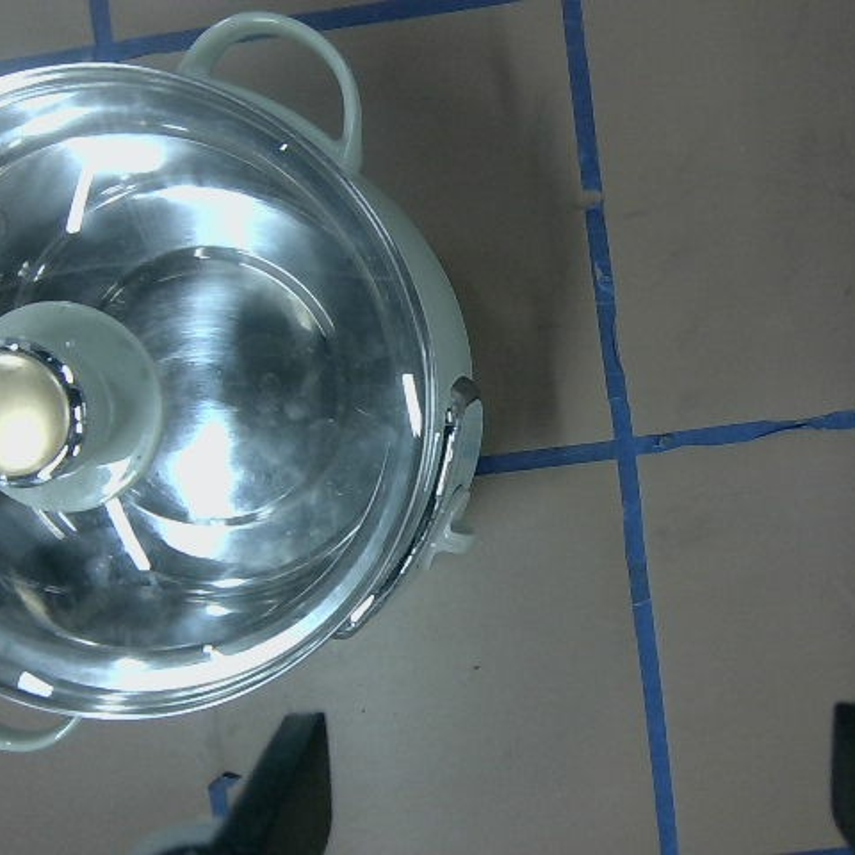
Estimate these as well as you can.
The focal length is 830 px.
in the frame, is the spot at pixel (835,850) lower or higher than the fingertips lower
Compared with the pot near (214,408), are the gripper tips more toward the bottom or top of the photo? bottom
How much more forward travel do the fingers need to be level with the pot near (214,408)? 19 centimetres
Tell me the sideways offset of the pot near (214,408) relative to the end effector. 14 centimetres left
